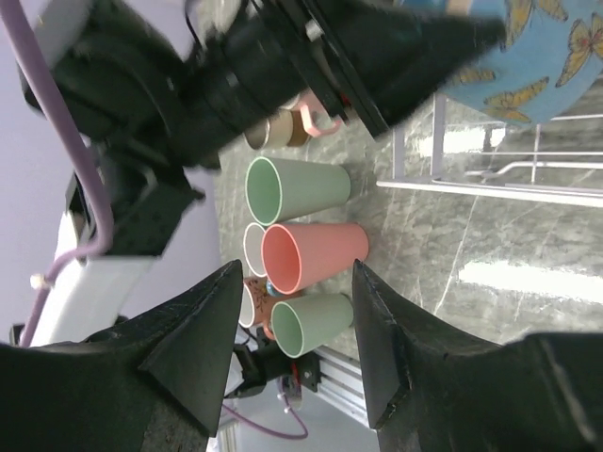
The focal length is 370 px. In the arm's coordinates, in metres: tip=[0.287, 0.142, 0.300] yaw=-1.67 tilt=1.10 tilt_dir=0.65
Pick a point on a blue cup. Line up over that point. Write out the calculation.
Blue cup: pixel (534, 75)
Going straight down, the gripper lands at: (570, 212)
Error right in the image ≈ 0.014 m, ignoring height (the point only appears left of the landing spot because of the viewpoint)
Error up in the image ≈ 0.095 m
Image right, in the arm's axes = (cos(yaw), sin(yaw)) = (cos(-1.67), sin(-1.67)) = (-0.099, -0.995)
Image up, in the arm's axes = (-sin(yaw), cos(yaw)) = (0.995, -0.099)
Move = error right × image right + error up × image up = 0.014 × (-0.099, -0.995) + 0.095 × (0.995, -0.099) = (0.093, -0.023) m
New position = tip + move = (0.287, 0.142) + (0.093, -0.023) = (0.380, 0.119) m
Length of the move = √(0.093² + (-0.023)²) = 0.096 m
Lined up to begin with (within 0.02 m)? 0.096 ≥ 0.02, so no
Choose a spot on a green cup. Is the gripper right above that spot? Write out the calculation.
Green cup: pixel (285, 188)
Going straight down, the gripper lands at: (570, 212)
Error right in the image ≈ -0.251 m
Error up in the image ≈ 0.012 m
Image right, in the arm's axes = (cos(yaw), sin(yaw)) = (cos(-1.67), sin(-1.67)) = (-0.099, -0.995)
Image up, in the arm's axes = (-sin(yaw), cos(yaw)) = (0.995, -0.099)
Move = error right × image right + error up × image up = -0.251 × (-0.099, -0.995) + 0.012 × (0.995, -0.099) = (0.037, 0.249) m
New position = tip + move = (0.287, 0.142) + (0.037, 0.249) = (0.324, 0.391) m
Length of the move = √(0.037² + 0.249²) = 0.252 m
Lined up (within 0.02 m)? 0.252 ≥ 0.02, so no
